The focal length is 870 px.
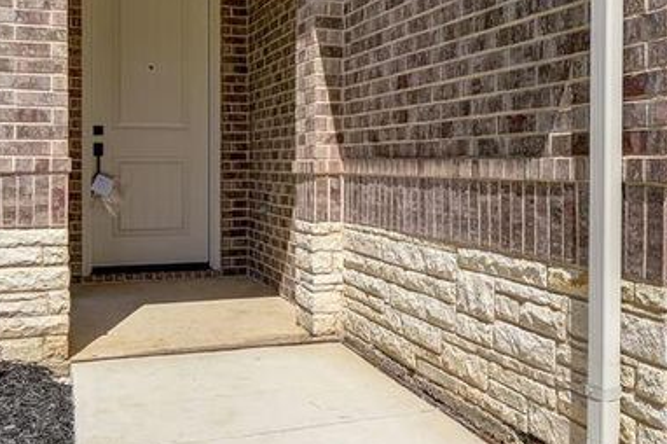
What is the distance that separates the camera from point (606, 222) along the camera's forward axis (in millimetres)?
2772

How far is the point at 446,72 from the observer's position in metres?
4.02

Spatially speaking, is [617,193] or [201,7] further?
[201,7]

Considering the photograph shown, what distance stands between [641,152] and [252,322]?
11.5 ft

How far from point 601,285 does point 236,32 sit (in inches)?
209

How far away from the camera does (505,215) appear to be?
11.6 feet

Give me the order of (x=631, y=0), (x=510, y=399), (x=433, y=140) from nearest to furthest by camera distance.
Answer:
(x=631, y=0) → (x=510, y=399) → (x=433, y=140)

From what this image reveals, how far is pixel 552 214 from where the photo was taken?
322 centimetres

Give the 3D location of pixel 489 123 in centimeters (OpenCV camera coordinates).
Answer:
(66, -42, 363)

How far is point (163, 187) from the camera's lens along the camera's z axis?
7384 millimetres

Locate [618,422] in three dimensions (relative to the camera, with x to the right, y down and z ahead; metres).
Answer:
(0.94, 0.65, 2.86)

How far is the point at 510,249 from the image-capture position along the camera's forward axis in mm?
3515

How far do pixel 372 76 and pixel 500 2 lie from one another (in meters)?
1.49

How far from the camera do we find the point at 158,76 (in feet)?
24.1

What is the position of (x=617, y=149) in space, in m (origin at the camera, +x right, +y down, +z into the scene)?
(0.91, -0.23, 2.75)

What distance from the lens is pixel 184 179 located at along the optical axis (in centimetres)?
744

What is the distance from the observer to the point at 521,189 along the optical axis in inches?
135

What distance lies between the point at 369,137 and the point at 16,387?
2.30 metres

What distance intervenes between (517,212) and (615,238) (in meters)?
0.70

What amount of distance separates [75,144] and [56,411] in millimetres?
3357

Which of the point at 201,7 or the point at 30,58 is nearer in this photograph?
the point at 30,58

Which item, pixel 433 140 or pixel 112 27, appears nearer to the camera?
pixel 433 140

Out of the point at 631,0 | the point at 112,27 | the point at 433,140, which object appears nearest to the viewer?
the point at 631,0
